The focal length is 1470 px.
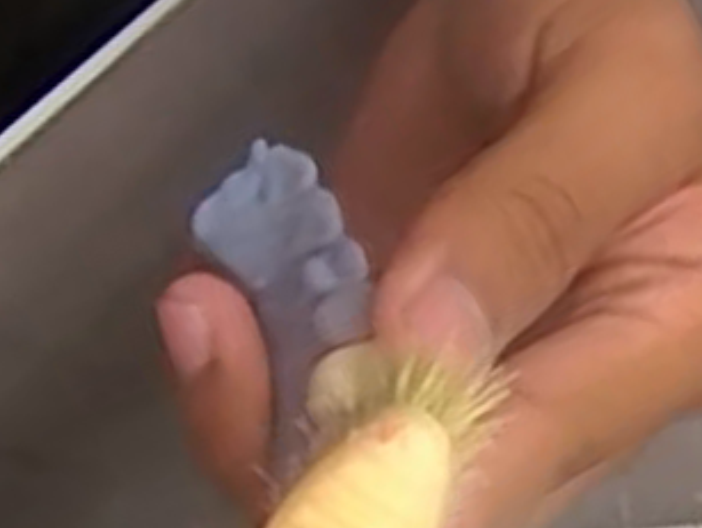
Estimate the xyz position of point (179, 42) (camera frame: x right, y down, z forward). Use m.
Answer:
(-0.039, -0.050, 0.342)

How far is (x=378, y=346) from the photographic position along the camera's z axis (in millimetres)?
179

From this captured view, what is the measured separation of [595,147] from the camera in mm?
194

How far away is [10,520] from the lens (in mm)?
298

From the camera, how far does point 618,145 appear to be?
19.6 centimetres

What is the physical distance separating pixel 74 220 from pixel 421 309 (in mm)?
166

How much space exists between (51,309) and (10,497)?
4.3 cm

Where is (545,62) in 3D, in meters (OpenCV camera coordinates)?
(0.027, -0.028, 0.205)

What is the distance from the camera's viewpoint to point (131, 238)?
1.068 feet

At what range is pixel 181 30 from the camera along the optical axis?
343mm

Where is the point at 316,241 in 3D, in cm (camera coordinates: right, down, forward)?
(-0.4, -0.3, 19.0)

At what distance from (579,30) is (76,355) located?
0.153 m

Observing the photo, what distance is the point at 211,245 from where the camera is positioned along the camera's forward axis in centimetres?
19.7

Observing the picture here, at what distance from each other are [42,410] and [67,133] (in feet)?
0.213

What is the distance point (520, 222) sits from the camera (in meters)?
0.188

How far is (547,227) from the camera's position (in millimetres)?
190
